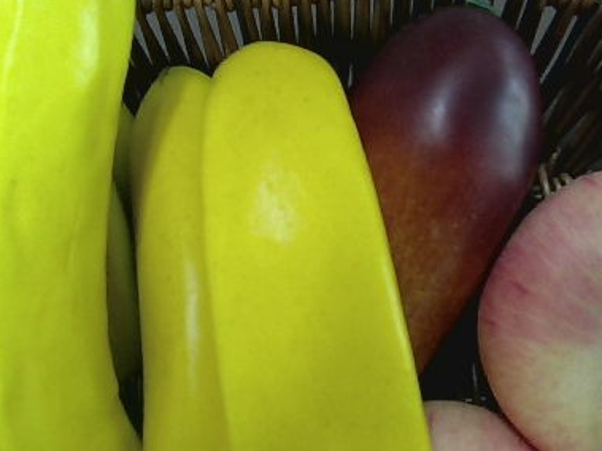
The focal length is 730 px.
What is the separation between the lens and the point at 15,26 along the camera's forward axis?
6.45 inches

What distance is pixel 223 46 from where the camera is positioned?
23.9 cm

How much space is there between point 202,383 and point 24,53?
0.08 metres

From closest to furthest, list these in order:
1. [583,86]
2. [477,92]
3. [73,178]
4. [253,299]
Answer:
[253,299]
[73,178]
[477,92]
[583,86]

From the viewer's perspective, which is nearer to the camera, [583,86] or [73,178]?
[73,178]

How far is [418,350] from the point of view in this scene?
7.97 inches

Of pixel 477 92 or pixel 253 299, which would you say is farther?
pixel 477 92

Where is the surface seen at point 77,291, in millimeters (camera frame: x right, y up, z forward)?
(-51, -15, 170)

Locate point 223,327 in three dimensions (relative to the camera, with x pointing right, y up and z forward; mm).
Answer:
(-15, -20, 147)

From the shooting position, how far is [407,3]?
8.78 inches

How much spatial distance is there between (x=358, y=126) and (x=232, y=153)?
5.3 cm

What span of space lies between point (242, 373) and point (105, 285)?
5.6 centimetres

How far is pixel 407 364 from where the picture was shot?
5.63 inches

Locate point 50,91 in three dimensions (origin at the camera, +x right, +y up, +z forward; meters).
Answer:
(-0.056, 0.030, 0.165)

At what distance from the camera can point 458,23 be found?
200 mm

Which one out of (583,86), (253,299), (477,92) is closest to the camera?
(253,299)

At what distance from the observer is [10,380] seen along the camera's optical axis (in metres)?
0.16

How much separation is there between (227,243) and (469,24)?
3.87 inches

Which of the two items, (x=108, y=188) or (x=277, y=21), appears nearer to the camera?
(x=108, y=188)

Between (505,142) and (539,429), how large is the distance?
0.07 m

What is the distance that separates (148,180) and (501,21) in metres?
0.11

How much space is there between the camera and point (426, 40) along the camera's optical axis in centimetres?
19.9

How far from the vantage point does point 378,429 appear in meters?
0.14
